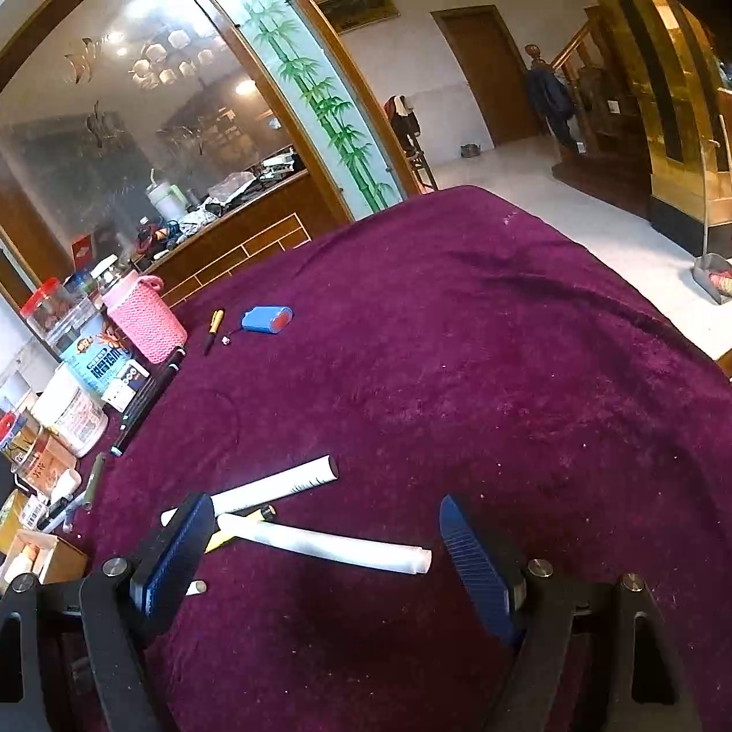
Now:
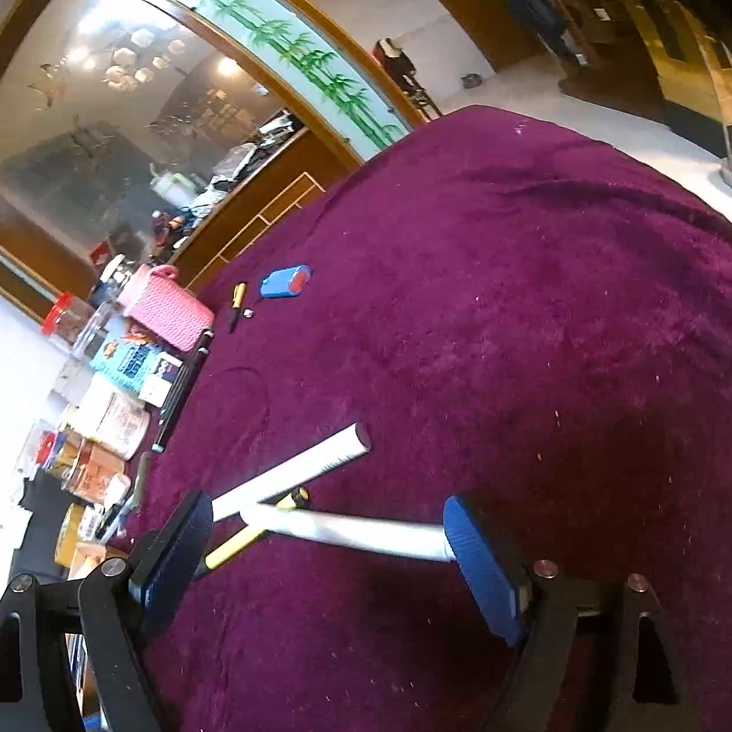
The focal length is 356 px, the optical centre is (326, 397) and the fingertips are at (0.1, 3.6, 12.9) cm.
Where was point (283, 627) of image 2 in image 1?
[242, 626]
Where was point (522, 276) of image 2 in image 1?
[486, 353]
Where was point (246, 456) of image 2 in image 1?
[212, 472]
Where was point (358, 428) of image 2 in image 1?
[330, 458]
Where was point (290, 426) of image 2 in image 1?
[260, 451]
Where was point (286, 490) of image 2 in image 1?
[256, 505]
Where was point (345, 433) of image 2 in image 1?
[319, 461]
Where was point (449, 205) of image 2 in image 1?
[433, 279]
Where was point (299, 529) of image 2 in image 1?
[276, 539]
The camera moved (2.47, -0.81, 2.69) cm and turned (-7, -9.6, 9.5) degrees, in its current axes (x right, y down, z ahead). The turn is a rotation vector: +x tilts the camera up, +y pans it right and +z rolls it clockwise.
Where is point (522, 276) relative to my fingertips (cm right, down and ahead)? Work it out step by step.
Match in image 1: (486, 353)
Lens distortion: too large to triangulate
Estimated depth ~ 16.8 cm
Right of the camera ~ 10.9 cm
Down from the camera ~ -6.7 cm
Offset = (right, down, depth) - fingertips = (10.9, -6.7, 16.8) - (0.1, 3.6, 12.9) = (10.8, -10.3, 3.9) cm
Is that point where the fingertips would close? no
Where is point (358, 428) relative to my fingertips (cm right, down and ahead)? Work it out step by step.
Match in image 1: (330, 458)
Lens distortion: small
With the camera's turn undone = (330, 458) rotated by (7, 9.6, -9.5) degrees = (396, 408)
Parallax in x = 396 - 358 = 38 px
Pixels from centre = 396 - 326 = 70 px
Depth = (focal length * move right - pixels from centre * move ahead) / parallax = (356 * 2.47 - 70 * 2.69) / 38 = (879.32 - 188.3) / 38 = 691.02 / 38 = 18.2 cm
Right of the camera = (x - centre x) * depth / focal length = (358 - 326) * 18.2 / 356 = 1.6 cm
Down from the camera = (y - centre y) * depth / focal length = (428 - 397) * 18.2 / 356 = 1.6 cm
Offset = (right, down, depth) - fingertips = (1.6, 1.6, 18.2) - (0.1, 3.6, 12.9) = (1.5, -2.0, 5.3) cm
Is that point where the fingertips would close? no
